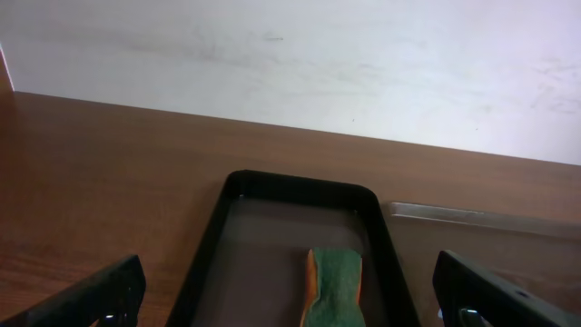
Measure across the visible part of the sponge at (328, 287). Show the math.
Actual size ≈ 4.8 cm
Opposite edges: (306, 287), (359, 287)
Apparent size = 359 - 306 = 53 px
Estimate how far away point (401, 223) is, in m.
0.395
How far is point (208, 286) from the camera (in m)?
0.272
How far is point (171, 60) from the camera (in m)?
0.564
